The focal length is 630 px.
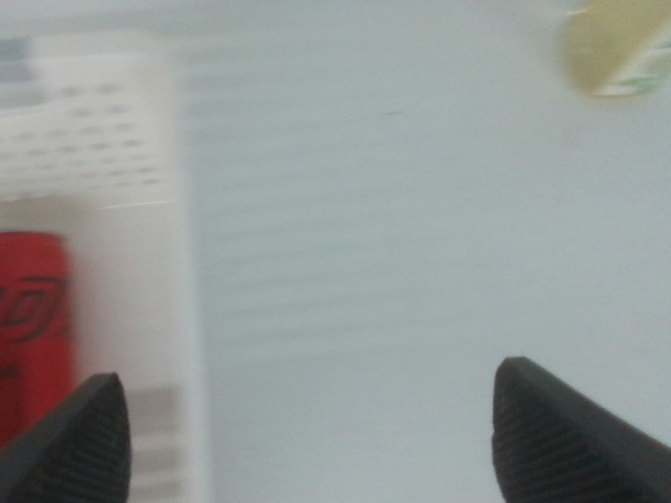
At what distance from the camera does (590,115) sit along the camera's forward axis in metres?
0.404

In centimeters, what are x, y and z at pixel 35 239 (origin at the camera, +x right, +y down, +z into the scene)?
(-14.0, -0.6, 28.9)

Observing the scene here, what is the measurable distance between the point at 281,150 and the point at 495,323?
0.529 ft

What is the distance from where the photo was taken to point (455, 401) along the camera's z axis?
352mm

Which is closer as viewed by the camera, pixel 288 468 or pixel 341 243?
pixel 288 468

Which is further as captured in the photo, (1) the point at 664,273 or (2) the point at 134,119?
(1) the point at 664,273

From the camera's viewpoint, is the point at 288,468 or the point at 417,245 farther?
the point at 417,245

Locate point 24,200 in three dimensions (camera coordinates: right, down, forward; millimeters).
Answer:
(-171, -28, 340)

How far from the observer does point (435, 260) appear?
372 millimetres

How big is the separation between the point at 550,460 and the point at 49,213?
31.7 centimetres

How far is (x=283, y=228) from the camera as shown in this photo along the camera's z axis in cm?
37.1

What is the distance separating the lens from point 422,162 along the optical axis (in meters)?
0.389

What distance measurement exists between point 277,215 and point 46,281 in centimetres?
13.6

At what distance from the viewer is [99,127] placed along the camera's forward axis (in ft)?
0.919

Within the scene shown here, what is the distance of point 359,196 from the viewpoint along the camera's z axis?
1.247ft

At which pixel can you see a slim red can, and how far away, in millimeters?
[9, 343], 273 millimeters

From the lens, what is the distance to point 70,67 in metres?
0.238

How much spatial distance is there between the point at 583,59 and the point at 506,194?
0.096m
